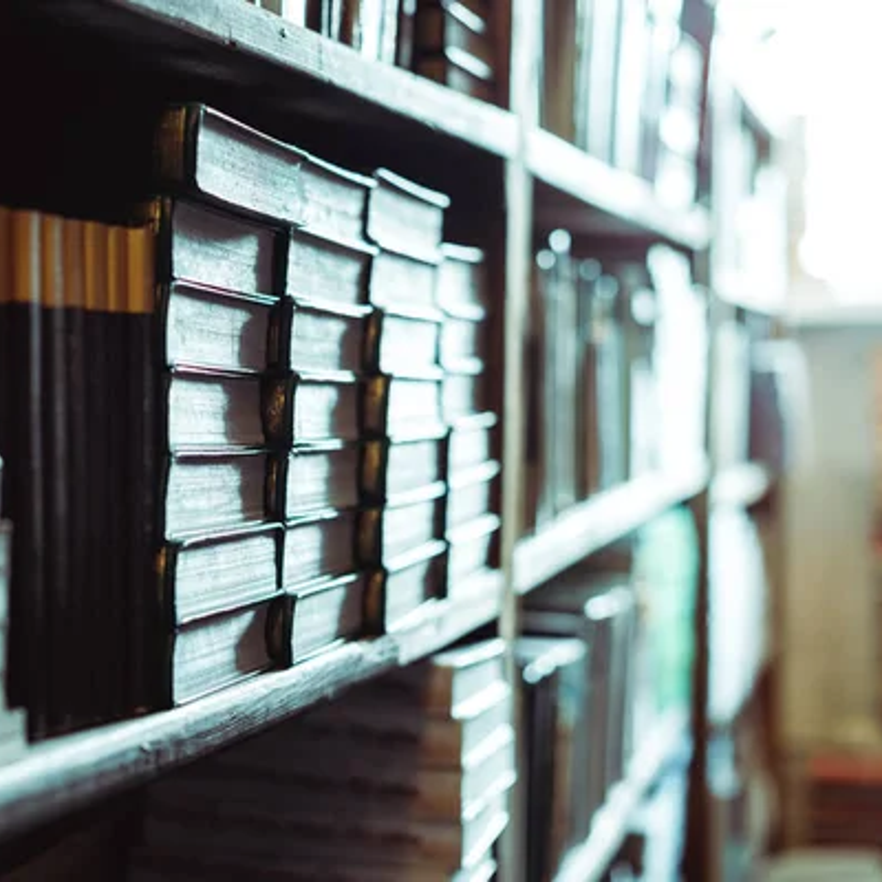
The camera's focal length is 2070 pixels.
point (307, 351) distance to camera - 4.7 feet
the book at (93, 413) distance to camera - 4.0 feet
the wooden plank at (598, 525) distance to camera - 7.1 feet
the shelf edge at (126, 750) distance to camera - 3.9 feet
